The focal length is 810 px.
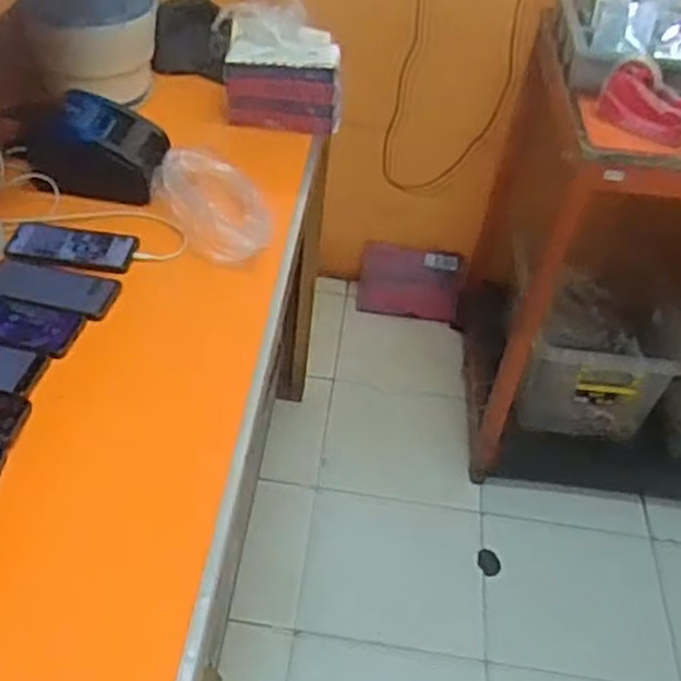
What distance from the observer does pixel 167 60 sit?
58.84 inches

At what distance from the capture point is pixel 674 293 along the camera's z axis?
2.000 meters

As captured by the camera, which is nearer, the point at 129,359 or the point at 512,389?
the point at 129,359

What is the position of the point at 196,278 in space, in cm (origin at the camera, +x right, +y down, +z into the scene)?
(-19.0, -7.6, 107.4)

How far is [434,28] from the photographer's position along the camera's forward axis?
2003mm

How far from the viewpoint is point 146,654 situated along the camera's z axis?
2.727 feet

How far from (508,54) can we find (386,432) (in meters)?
0.927

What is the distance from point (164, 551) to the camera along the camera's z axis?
865 millimetres

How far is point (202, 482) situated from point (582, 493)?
4.638ft

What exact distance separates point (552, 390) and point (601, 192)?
1.526 ft

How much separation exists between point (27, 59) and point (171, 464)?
75.1cm

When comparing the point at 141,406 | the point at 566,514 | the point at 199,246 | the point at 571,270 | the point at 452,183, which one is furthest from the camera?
the point at 452,183

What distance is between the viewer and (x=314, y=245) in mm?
1891

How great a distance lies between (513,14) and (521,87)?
0.532 feet

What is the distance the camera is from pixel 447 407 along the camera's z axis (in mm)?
2156

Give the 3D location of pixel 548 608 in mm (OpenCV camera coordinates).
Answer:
(509, 663, 1963)

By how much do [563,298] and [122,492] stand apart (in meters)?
1.238

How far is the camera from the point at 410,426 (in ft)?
6.993

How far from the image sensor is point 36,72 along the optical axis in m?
1.302

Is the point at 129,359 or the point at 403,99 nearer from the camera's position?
the point at 129,359

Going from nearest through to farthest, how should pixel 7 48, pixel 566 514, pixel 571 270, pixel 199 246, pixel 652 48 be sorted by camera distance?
pixel 199 246, pixel 7 48, pixel 652 48, pixel 571 270, pixel 566 514

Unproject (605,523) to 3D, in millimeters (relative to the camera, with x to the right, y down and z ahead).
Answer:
(637, 450, 1972)

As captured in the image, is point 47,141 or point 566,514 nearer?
point 47,141
